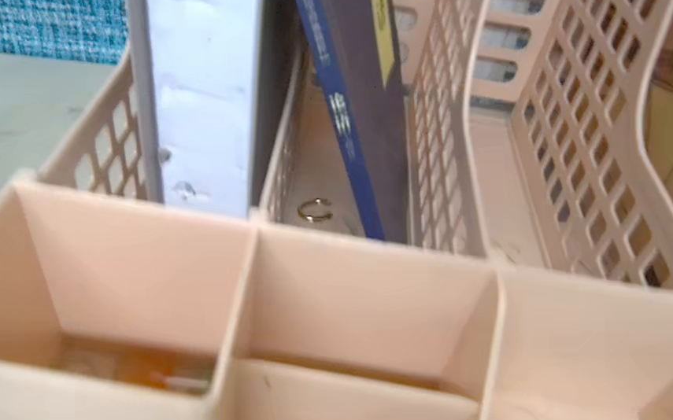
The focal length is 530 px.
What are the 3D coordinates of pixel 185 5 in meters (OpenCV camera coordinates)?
(-0.055, -0.068, 0.191)

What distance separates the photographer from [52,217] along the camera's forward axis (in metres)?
0.176

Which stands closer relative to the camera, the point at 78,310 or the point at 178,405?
the point at 178,405

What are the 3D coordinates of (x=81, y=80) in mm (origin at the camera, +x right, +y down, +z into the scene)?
(-199, -92, 401)

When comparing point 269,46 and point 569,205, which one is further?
point 569,205

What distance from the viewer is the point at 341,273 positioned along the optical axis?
0.184m

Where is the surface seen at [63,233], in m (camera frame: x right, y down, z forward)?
(-0.097, 0.008, 0.179)

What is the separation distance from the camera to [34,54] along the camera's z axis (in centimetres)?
42.4

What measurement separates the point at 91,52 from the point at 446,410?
1.301ft

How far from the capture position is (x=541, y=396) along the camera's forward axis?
0.220m

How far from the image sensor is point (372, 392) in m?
0.171

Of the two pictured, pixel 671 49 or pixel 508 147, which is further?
pixel 508 147

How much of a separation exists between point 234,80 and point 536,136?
0.246 metres

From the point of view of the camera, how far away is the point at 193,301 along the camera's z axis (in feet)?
0.645

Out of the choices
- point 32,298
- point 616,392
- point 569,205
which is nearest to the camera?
point 32,298

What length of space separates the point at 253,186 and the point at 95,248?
75mm

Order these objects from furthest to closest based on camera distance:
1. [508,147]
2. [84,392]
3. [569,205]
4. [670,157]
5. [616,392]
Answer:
[508,147]
[569,205]
[670,157]
[616,392]
[84,392]

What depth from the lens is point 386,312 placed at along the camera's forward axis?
19.3 cm

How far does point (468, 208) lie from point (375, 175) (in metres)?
0.039

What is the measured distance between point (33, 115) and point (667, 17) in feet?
1.211

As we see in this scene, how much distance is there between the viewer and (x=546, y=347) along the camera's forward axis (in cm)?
20.1

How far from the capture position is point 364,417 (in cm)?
17.9

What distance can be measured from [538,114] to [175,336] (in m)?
0.284
